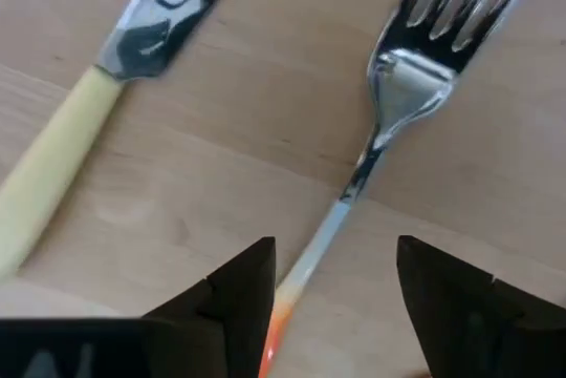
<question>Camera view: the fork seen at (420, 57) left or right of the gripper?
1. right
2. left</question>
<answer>1. right</answer>
